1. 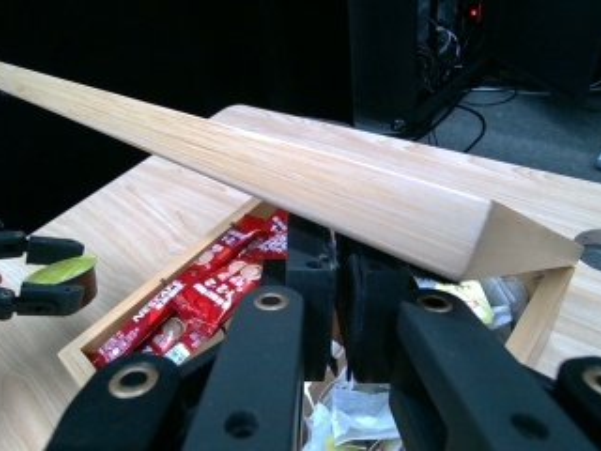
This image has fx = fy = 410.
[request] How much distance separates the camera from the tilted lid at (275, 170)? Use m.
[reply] It's roughly 0.086 metres from the lens.
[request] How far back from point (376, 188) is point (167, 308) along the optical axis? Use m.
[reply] My estimate is 0.196 metres.
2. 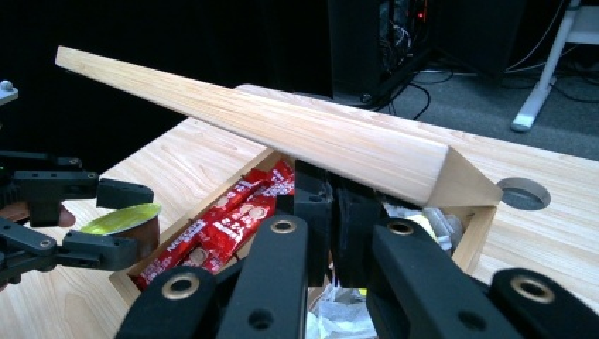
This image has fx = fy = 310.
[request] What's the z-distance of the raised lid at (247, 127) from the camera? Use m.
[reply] Roughly 0.090 metres.
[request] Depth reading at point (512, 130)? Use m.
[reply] Depth: 1.341 metres.
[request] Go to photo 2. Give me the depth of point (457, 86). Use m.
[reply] The camera is 1.672 metres from point (457, 86).
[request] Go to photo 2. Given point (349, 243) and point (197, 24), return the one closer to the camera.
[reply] It's point (349, 243).
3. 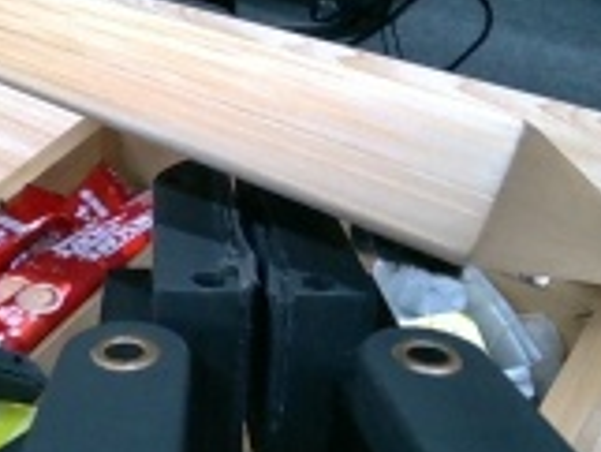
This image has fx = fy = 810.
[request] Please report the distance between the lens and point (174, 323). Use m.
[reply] About 0.080 metres.
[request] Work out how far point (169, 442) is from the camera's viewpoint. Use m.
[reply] Looks like 0.062 metres.
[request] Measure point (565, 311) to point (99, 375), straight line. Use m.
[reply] Close to 0.230 metres.
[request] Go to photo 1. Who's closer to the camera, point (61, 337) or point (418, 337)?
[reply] The closer one is point (418, 337).
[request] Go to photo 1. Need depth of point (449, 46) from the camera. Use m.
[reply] Estimated at 1.673 metres.
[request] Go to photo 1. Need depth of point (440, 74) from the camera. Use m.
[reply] Somewhere near 1.687 metres.
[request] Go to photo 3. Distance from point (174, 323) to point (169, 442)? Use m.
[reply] Somewhere around 0.020 metres.
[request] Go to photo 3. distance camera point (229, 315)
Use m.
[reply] Approximately 0.080 metres.
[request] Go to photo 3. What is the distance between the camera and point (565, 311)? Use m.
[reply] 0.276 metres, roughly.
